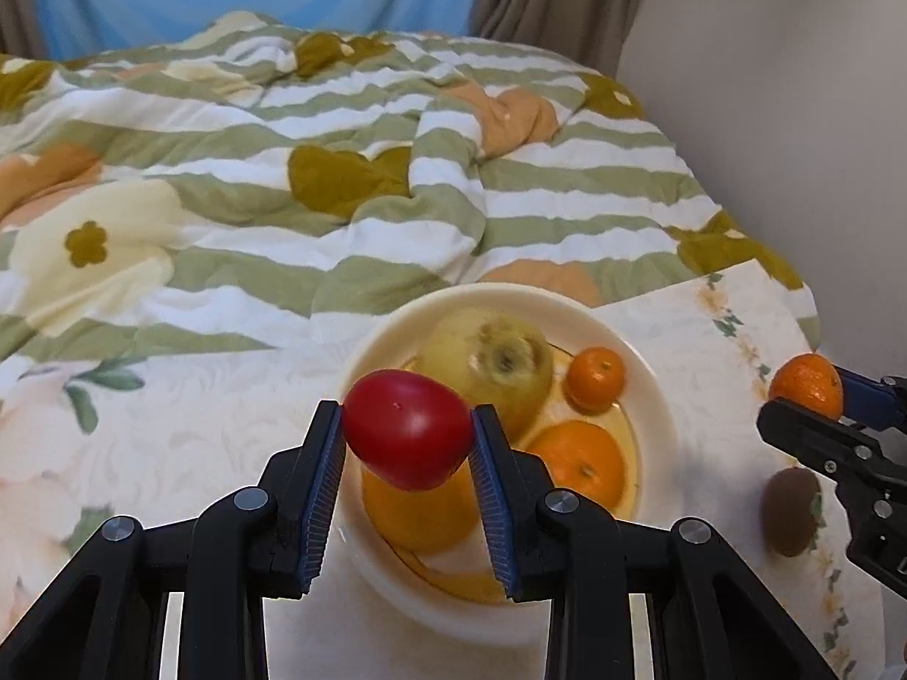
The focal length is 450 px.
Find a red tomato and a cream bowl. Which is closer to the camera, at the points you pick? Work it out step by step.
Red tomato: at (406, 438), depth ≈ 10.0 cm
Cream bowl: at (653, 379), depth ≈ 24.0 cm
Depths: 10.0 < 24.0
Answer: red tomato
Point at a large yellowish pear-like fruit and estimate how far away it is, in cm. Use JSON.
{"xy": [486, 365], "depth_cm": 20.2}
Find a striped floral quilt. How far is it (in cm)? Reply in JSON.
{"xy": [191, 202], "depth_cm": 55.0}
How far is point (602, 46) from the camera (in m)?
1.114
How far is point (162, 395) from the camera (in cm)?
24.0
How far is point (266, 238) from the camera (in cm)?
56.7
